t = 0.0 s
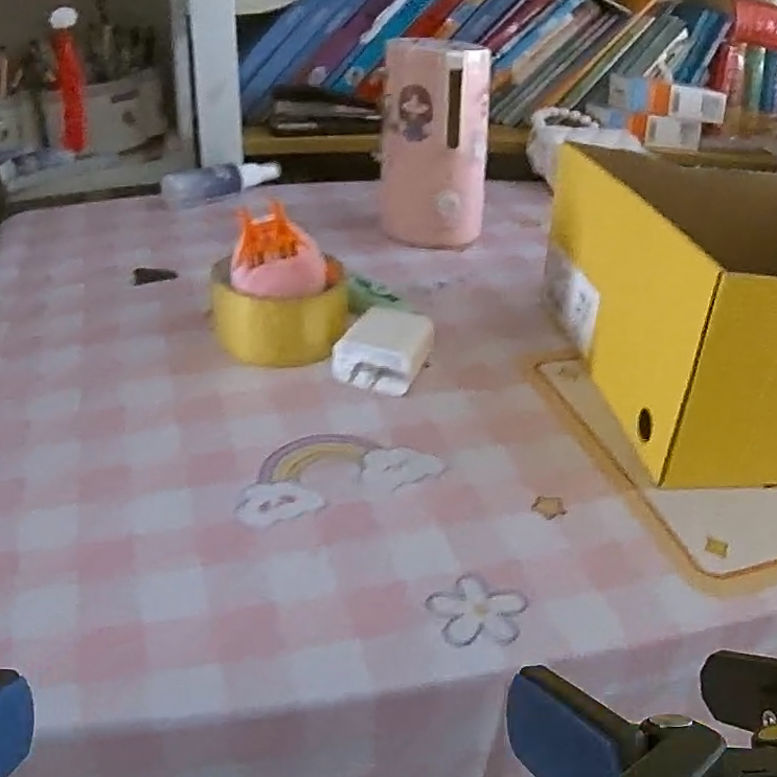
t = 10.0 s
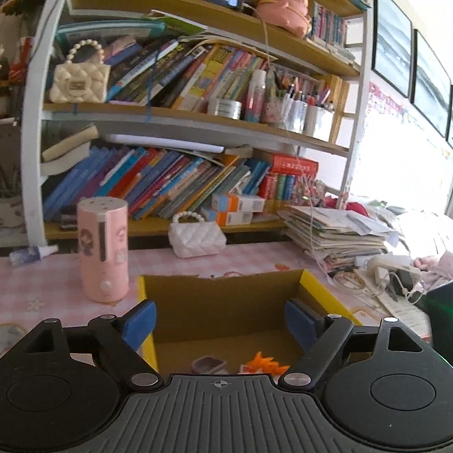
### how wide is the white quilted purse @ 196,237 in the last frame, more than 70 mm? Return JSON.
{"result": true}

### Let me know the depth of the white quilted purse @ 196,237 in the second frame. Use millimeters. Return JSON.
{"result_mm": 597}

